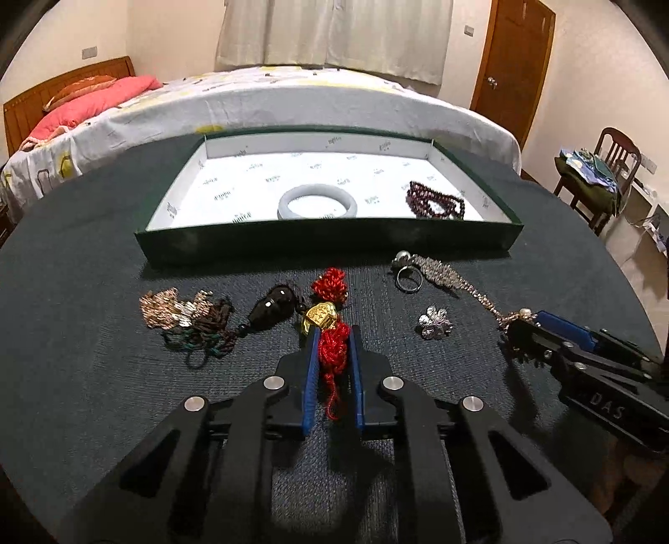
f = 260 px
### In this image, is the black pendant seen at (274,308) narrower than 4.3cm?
Yes.

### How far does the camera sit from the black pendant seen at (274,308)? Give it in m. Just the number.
0.139

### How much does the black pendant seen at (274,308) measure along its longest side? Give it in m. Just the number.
0.034

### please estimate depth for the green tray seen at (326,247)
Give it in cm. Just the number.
17.6

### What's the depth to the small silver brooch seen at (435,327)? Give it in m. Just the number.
0.144

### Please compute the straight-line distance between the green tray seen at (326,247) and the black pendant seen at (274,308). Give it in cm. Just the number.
5.9

